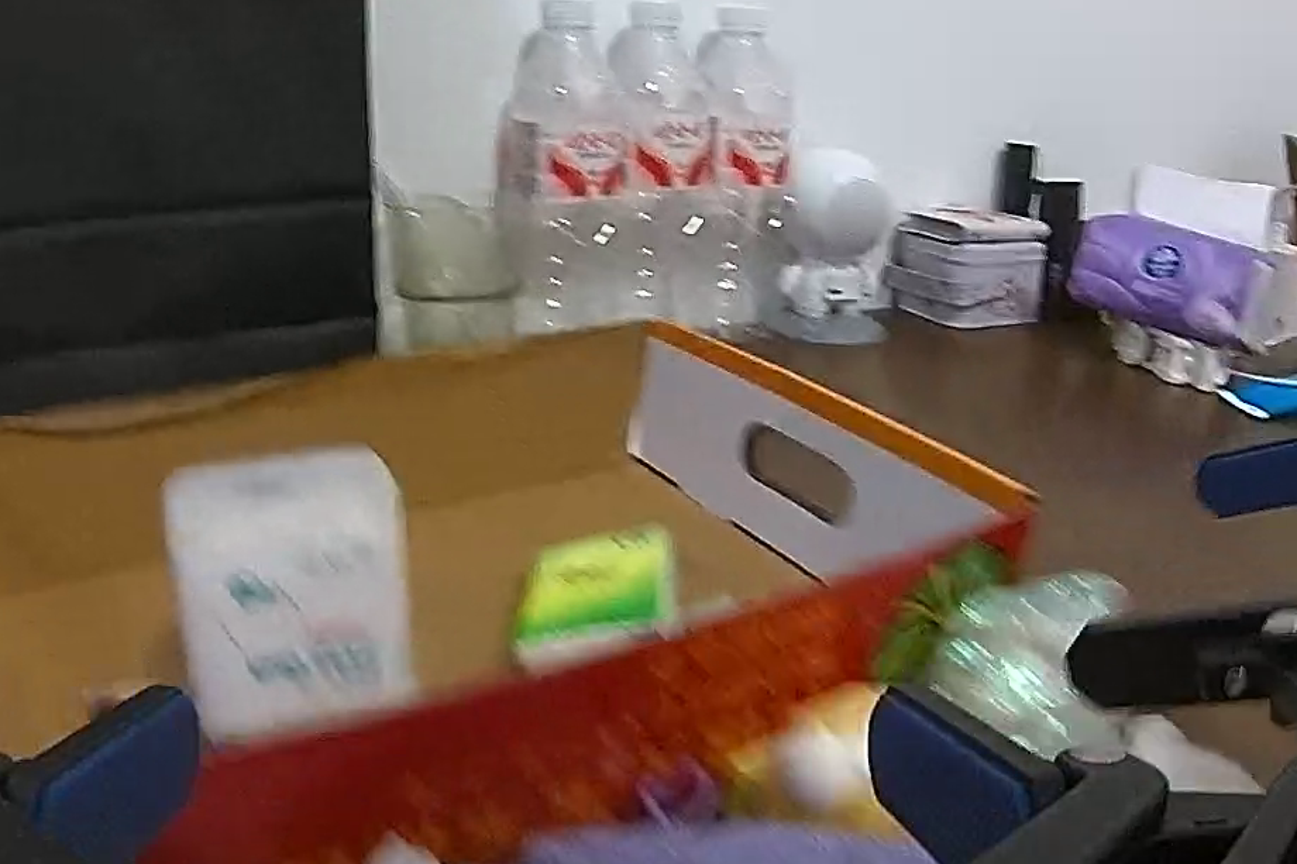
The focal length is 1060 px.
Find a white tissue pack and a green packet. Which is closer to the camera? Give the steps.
White tissue pack: at (285, 574), depth ≈ 27.3 cm
Green packet: at (597, 592), depth ≈ 34.3 cm
Comparison: 27.3 < 34.3
Answer: white tissue pack
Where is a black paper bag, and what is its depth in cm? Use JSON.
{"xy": [121, 99], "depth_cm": 45.0}
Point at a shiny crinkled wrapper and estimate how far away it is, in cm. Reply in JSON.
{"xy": [1019, 663], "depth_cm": 25.9}
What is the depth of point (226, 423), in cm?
41.1
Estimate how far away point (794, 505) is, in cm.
41.0
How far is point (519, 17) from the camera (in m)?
0.626
